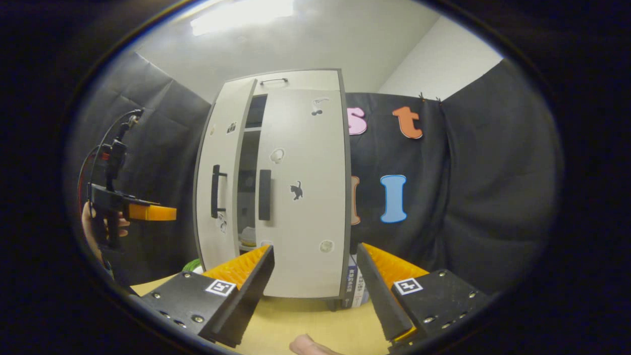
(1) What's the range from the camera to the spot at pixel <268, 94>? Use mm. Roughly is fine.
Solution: 509
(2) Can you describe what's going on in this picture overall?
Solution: A two-jawed gripper with black and orange parts points toward a pale cabinet with dark handles and small stickers on its doors. Black cloth hangs around the cabinet, with colourful letters on the right side. Part of a hand shows at the bottom, and another black and orange device is visible on the left.
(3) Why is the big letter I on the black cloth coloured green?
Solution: The letter I on the black cloth is actually blue, not green.
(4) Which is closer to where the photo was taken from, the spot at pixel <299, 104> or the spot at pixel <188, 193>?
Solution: spot at pixel <299, 104>
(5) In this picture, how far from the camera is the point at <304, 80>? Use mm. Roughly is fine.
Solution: 513
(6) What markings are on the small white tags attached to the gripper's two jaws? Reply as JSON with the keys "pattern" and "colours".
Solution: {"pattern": "blocky square marker", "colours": ["black", "white"]}
